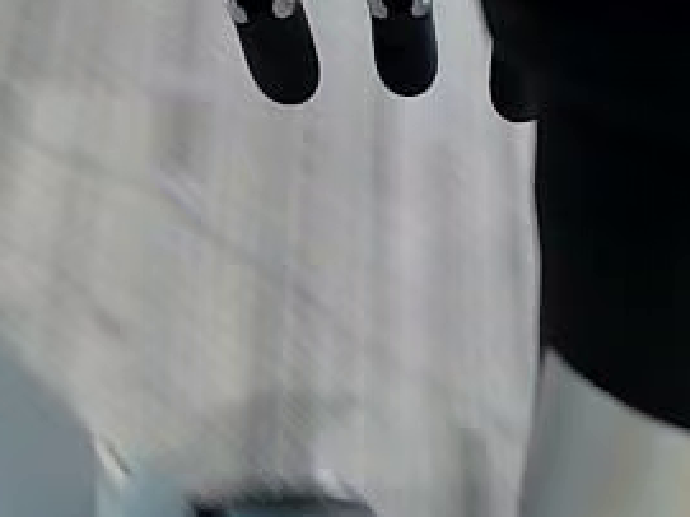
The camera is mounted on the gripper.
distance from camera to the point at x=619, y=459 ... 7.5 cm
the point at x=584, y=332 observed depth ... 7.5 cm
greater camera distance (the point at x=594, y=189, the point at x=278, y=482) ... The point at x=278, y=482
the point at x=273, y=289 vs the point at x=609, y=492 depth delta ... 52.5 cm
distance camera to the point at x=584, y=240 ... 7.1 cm
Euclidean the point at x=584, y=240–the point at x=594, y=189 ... 0.6 cm
